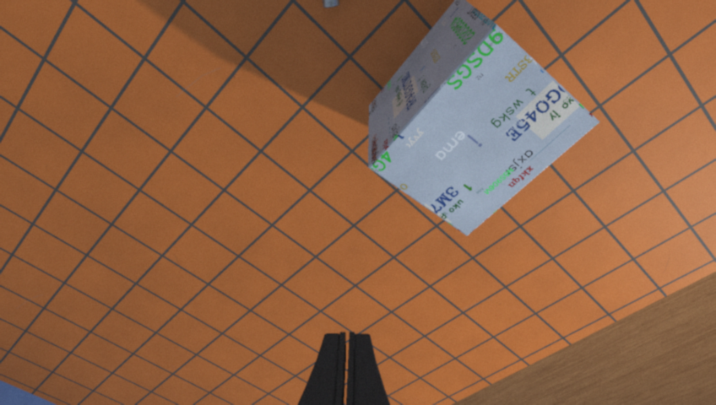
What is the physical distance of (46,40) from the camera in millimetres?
258

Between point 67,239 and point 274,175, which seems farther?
point 67,239

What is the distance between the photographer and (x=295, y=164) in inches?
11.81

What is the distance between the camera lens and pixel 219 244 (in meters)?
0.342

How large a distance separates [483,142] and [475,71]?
3.3cm

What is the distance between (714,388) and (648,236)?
5.886ft

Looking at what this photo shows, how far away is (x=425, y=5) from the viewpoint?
0.242 metres

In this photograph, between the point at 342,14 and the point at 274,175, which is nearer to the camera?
the point at 342,14

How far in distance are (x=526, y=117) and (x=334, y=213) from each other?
170mm

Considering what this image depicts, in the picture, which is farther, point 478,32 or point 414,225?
point 414,225

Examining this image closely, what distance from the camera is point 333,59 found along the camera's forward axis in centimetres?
25.9

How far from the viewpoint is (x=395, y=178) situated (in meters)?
0.205

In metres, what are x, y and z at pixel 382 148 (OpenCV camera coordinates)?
(0.011, -0.025, 0.200)

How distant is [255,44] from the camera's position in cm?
25.6

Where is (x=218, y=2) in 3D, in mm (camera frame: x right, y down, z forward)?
(-81, -115, 244)

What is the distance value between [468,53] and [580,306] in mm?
288

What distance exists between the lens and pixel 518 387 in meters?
1.604
